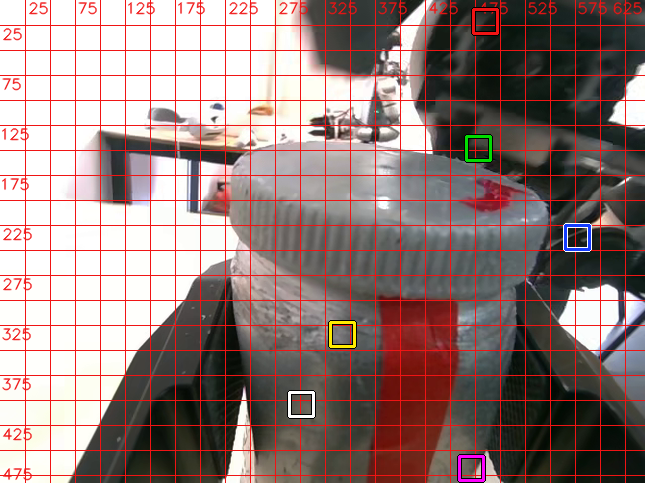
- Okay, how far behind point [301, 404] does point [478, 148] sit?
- 5.6cm
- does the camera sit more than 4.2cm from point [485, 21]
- yep
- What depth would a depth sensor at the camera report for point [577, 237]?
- 26.2cm
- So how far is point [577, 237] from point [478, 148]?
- 19.3cm
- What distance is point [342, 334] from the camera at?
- 5.6cm
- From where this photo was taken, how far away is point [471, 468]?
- 6.9cm
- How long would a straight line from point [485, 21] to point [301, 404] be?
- 9.8cm
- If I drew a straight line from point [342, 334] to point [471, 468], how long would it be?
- 3.8cm
